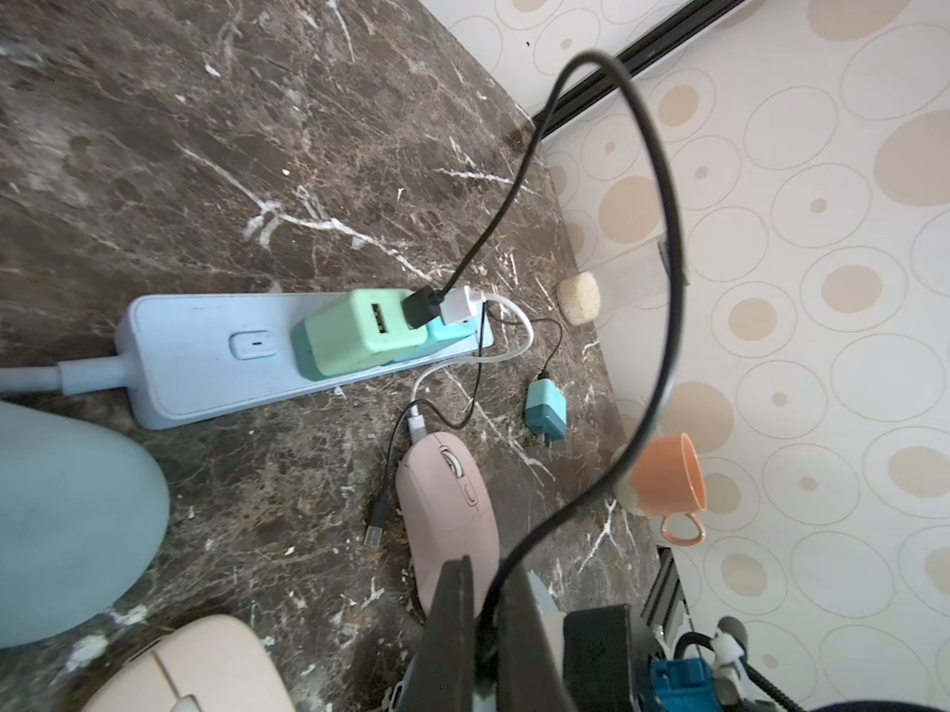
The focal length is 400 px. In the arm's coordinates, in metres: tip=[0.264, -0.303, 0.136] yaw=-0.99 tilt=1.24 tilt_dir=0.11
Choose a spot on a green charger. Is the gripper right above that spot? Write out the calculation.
Green charger: pixel (360, 332)
Spot straight below the gripper: (232, 591)
Error right in the image ≈ -0.010 m, after correcting for the viewing angle (in raw pixels, the point is right of the landing spot)
Error up in the image ≈ 0.083 m
Image right, in the arm's axes = (cos(yaw), sin(yaw)) = (cos(-0.99), sin(-0.99)) = (0.549, -0.836)
Image up, in the arm's axes = (-sin(yaw), cos(yaw)) = (0.836, 0.549)
Move = error right × image right + error up × image up = -0.010 × (0.549, -0.836) + 0.083 × (0.836, 0.549) = (0.064, 0.054) m
Target = tip + move = (0.264, -0.303) + (0.064, 0.054) = (0.328, -0.249) m
Distance to move = √(0.064² + 0.054²) = 0.084 m
Lined up (within 0.02 m)? 0.084 ≥ 0.02, so no
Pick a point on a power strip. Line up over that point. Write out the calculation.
Power strip: pixel (191, 351)
Spot straight below the gripper: (232, 591)
Error right in the image ≈ -0.050 m
Error up in the image ≈ 0.073 m
Image right, in the arm's axes = (cos(yaw), sin(yaw)) = (cos(-0.99), sin(-0.99)) = (0.549, -0.836)
Image up, in the arm's axes = (-sin(yaw), cos(yaw)) = (0.836, 0.549)
Move = error right × image right + error up × image up = -0.050 × (0.549, -0.836) + 0.073 × (0.836, 0.549) = (0.034, 0.082) m
Target = tip + move = (0.264, -0.303) + (0.034, 0.082) = (0.298, -0.221) m
Distance to move = √(0.034² + 0.082²) = 0.089 m
Lined up before moving (within 0.02 m)? 0.089 ≥ 0.02, so no
